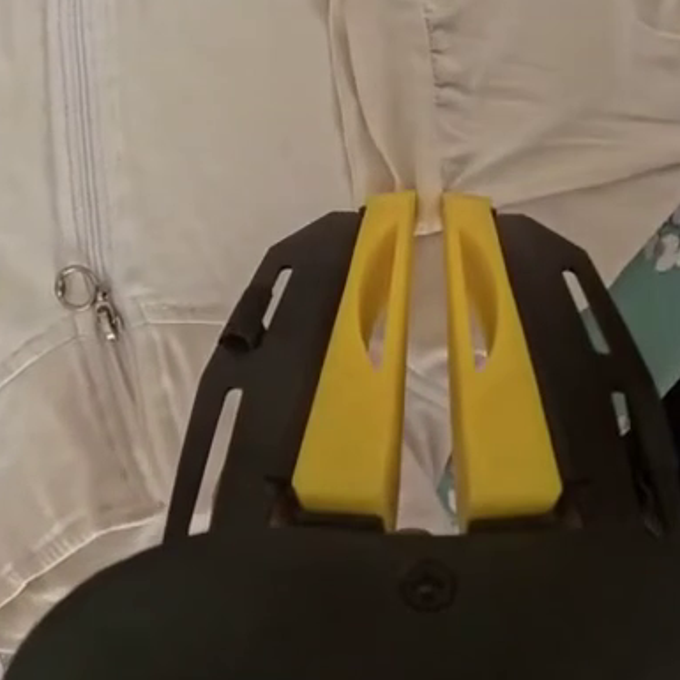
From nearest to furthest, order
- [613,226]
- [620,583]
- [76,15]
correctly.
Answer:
[620,583] < [76,15] < [613,226]

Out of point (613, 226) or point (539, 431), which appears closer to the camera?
point (539, 431)

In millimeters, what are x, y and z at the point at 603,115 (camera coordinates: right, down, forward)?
(134, -111, 212)

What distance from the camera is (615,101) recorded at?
211 millimetres

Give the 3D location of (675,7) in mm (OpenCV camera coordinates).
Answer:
(196, -188, 201)

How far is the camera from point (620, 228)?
234 millimetres

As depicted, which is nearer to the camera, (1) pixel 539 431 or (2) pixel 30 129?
(1) pixel 539 431

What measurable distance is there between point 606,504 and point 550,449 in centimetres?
1.2

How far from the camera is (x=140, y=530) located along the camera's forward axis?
20.3 centimetres

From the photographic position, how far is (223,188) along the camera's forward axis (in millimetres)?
192

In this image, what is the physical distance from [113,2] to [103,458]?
184mm

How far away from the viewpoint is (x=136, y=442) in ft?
0.677

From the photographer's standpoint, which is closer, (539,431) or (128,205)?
(539,431)

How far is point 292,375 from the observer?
0.275 ft

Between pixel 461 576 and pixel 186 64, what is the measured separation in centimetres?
19.4

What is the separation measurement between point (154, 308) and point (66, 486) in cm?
8.7

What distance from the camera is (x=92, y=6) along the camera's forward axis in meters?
0.160

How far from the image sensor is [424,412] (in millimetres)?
210

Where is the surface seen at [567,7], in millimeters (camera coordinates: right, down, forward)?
(113, -165, 194)

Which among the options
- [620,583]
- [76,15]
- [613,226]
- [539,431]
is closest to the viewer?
[620,583]

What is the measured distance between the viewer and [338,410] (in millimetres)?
79

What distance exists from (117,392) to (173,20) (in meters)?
0.151
